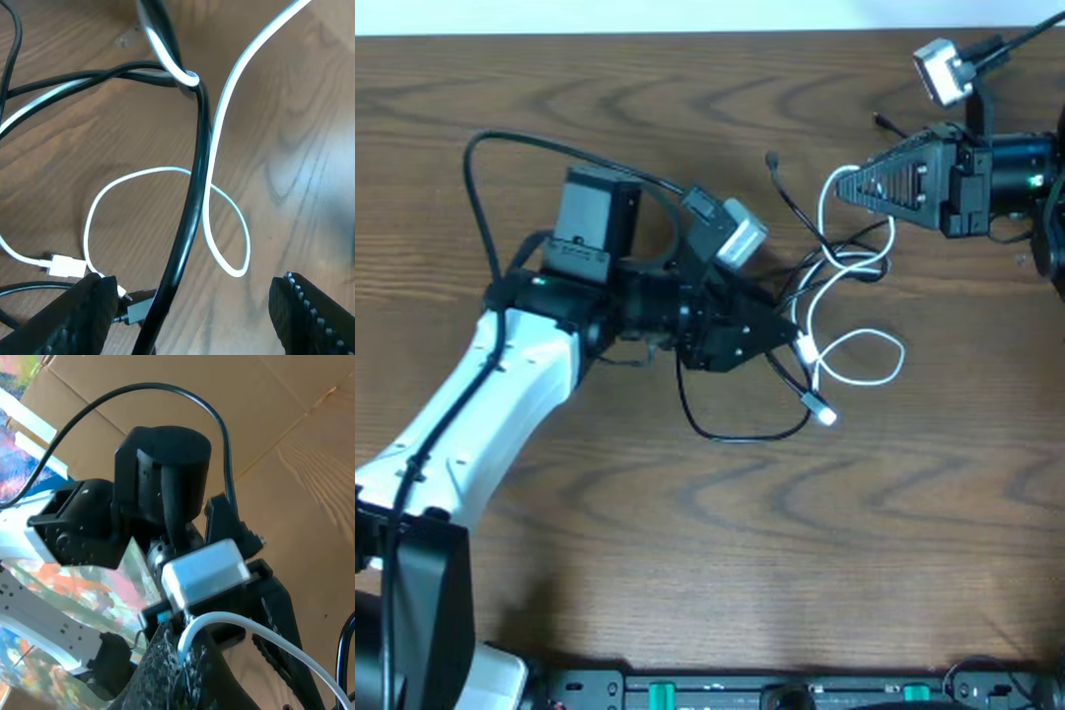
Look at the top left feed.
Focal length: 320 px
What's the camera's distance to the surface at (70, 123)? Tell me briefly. Its depth is about 29.2 cm.
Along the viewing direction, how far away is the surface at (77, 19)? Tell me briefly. Maybe 35.4 cm.
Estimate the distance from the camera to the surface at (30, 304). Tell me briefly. Around 21.6 cm.
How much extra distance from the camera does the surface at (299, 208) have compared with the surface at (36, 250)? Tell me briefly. 16.6 cm behind.
